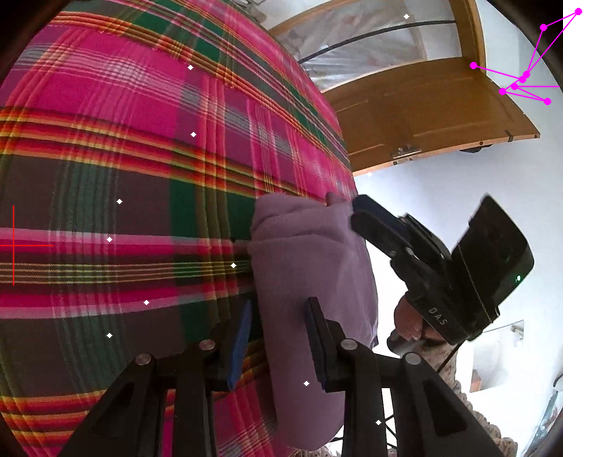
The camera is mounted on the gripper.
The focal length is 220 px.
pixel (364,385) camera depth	5.7 centimeters
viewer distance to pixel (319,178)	31.7 centimeters
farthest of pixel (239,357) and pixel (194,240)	Pixel (194,240)
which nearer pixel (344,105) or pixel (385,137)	Pixel (385,137)
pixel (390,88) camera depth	114.0 centimeters
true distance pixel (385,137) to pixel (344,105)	58.4 centimeters
